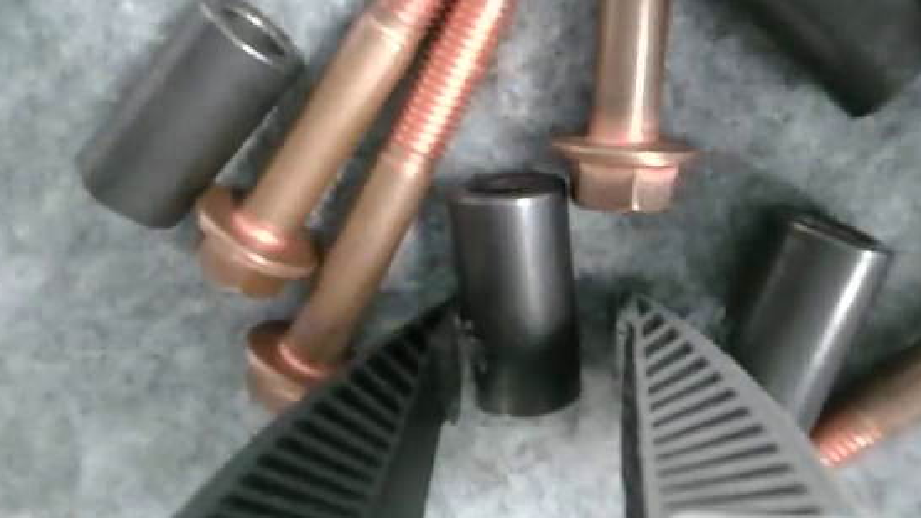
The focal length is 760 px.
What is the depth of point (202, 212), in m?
0.12
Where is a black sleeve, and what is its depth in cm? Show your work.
Position in the image: (515, 287)
Edges: (504, 173), (531, 417)
Size in the image = sqrt((531 - 504)**2 + (417 - 173)**2) = 245 px
True size ~ 3.9 cm
Depth = focal length * true size / size in the image = 760 * 3.9 / 245 = 12.1 cm
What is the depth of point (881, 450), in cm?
12.7
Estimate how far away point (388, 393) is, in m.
0.11
